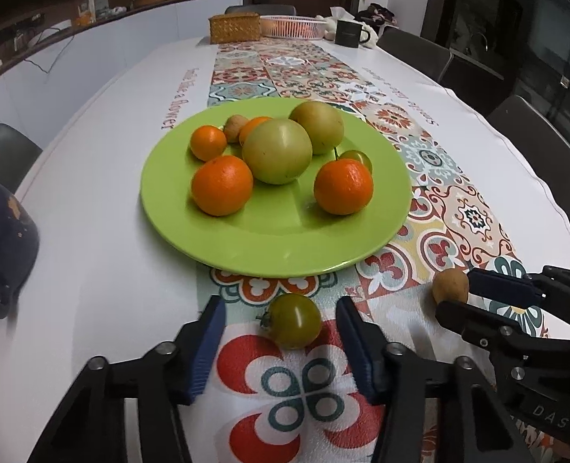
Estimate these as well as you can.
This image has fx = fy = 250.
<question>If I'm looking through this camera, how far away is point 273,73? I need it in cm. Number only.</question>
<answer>37.8</answer>
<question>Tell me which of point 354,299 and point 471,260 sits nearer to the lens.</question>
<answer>point 354,299</answer>
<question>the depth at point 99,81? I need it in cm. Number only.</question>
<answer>93.0</answer>
